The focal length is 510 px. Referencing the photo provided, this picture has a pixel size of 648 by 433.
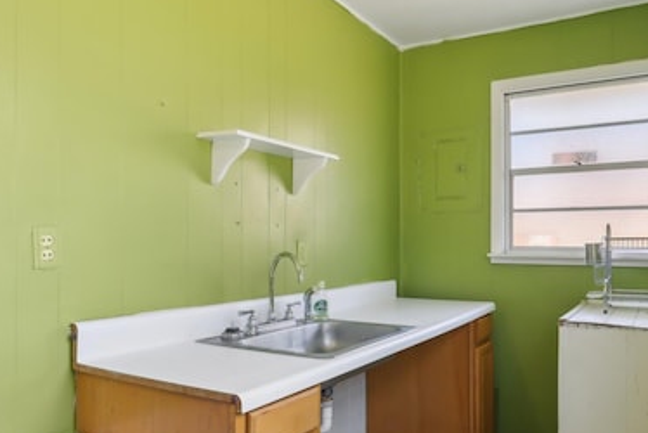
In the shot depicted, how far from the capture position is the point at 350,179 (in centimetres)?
281

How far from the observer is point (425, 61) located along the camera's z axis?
10.4ft

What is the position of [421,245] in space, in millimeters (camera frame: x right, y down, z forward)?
(628, 183, 3126)

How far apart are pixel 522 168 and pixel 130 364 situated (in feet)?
7.42

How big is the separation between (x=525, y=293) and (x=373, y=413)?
1.09 metres

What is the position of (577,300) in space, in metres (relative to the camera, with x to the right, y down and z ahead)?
(1.38, 0.46, 2.55)

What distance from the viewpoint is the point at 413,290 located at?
313 cm

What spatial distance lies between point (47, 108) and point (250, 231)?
83cm

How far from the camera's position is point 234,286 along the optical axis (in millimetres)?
2067

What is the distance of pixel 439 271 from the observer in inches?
120

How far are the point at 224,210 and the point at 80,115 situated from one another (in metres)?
0.59

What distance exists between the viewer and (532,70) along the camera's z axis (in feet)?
9.11

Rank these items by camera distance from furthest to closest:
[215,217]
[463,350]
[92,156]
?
[463,350]
[215,217]
[92,156]

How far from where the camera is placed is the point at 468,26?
290 centimetres

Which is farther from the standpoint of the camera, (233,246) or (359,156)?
(359,156)

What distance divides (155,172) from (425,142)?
71.8 inches

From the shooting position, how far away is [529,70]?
2790 millimetres

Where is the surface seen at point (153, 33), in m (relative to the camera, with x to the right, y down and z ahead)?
(-0.55, -0.61, 1.85)

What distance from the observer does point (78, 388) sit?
5.16ft

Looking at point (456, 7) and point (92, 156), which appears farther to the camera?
point (456, 7)

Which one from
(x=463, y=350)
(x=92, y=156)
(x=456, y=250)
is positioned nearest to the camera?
(x=92, y=156)

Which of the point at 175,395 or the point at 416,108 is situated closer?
the point at 175,395

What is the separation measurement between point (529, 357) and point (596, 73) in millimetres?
1604
